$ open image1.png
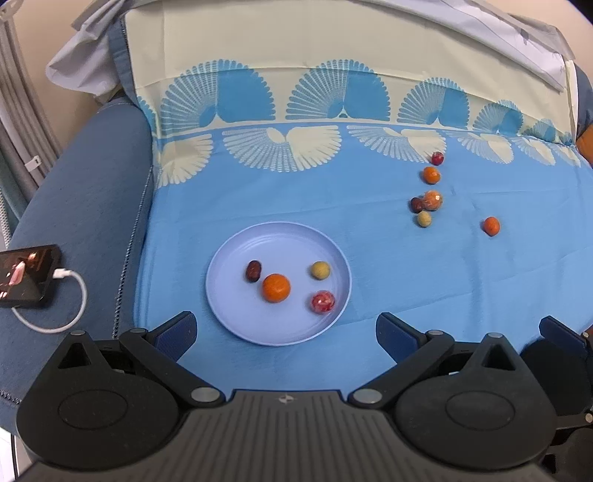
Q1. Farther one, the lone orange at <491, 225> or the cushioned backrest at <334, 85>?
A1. the cushioned backrest

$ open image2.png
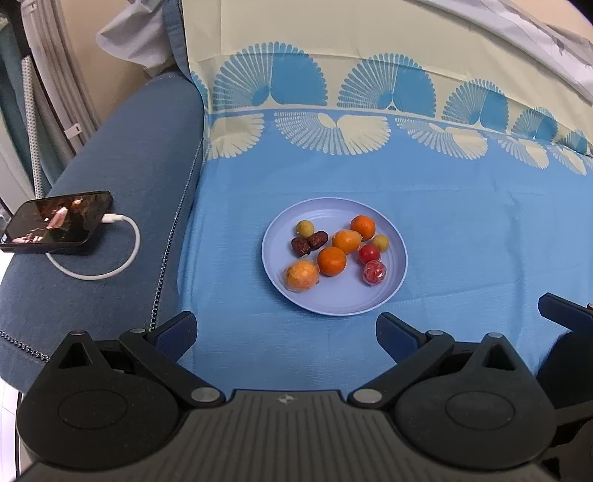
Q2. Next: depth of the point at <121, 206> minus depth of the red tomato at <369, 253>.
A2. -3.4 inches

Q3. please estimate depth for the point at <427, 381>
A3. 2.4 inches

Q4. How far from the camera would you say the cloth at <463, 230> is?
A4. 15.9 inches

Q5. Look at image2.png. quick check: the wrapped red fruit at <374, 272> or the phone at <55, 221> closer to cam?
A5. the phone

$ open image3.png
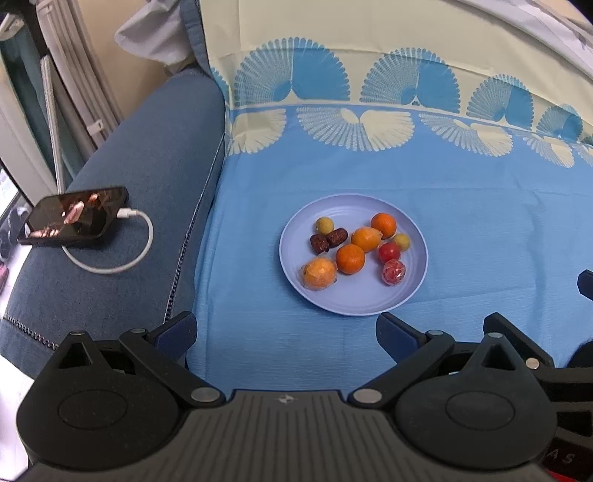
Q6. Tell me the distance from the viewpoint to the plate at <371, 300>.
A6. 12.8 inches

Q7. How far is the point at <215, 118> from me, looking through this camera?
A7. 19.8 inches

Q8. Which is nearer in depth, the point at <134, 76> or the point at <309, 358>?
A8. the point at <309, 358>

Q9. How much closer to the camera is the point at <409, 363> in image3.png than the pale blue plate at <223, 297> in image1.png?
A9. 11.6 inches

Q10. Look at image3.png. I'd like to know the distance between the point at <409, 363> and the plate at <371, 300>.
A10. 10.4 inches

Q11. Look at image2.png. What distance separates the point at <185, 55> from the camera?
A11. 19.4 inches

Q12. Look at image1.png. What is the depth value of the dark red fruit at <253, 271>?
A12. 15.0 inches

